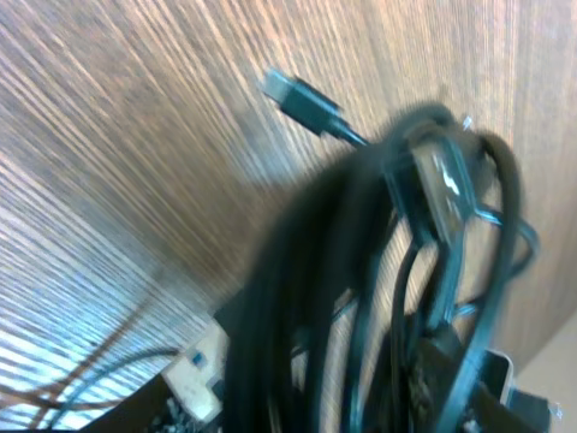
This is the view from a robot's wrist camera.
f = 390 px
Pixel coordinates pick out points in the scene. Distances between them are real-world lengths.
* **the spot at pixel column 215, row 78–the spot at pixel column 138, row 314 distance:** 4.1 inches
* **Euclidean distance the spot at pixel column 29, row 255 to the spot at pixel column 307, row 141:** 4.4 inches
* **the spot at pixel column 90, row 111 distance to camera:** 5.0 inches
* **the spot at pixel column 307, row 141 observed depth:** 6.9 inches
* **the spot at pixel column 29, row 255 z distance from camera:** 5.4 inches
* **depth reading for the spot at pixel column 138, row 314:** 6.8 inches
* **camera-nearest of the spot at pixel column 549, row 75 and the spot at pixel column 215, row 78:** The spot at pixel column 215, row 78
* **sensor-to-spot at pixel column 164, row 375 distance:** 2.8 inches
